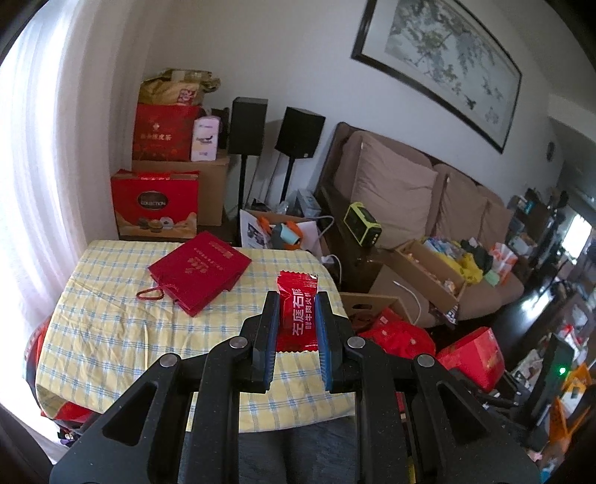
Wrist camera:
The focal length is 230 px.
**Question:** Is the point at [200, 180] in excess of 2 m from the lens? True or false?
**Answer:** false

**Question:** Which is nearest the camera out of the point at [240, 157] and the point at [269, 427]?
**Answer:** point at [269, 427]

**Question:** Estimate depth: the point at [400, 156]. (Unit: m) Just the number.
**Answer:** 1.022

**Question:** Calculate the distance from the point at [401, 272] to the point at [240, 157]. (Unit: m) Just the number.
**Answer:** 0.915

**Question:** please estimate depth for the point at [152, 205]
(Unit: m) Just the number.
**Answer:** 0.653

